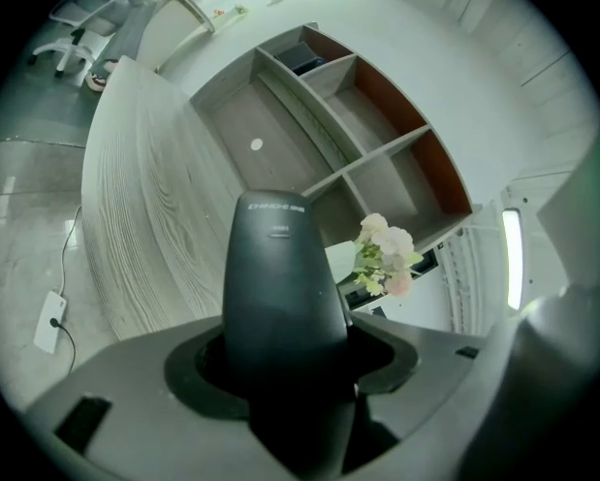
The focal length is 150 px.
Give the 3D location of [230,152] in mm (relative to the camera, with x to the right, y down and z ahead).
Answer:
(-266, -337, 480)

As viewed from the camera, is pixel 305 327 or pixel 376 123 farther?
pixel 376 123

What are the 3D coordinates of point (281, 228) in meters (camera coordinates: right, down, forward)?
(-0.013, -0.008, 0.099)

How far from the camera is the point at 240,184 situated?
17.61 inches

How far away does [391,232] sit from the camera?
18.9 cm

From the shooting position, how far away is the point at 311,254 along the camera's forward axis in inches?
3.83

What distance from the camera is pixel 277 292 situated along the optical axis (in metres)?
0.080

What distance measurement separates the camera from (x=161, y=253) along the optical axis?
5.49 inches

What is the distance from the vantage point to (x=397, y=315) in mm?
2943

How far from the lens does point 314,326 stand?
0.247 ft

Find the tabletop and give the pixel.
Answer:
[144,216]

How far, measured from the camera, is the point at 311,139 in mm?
412

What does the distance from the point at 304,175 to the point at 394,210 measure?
0.303m

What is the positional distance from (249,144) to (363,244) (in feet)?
1.710

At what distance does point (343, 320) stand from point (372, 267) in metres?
0.168

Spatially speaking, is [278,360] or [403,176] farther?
[403,176]

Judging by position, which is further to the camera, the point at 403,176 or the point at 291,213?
the point at 403,176

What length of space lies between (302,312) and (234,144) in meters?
0.624

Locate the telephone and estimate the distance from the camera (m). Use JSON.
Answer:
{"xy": [282, 282], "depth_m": 0.084}
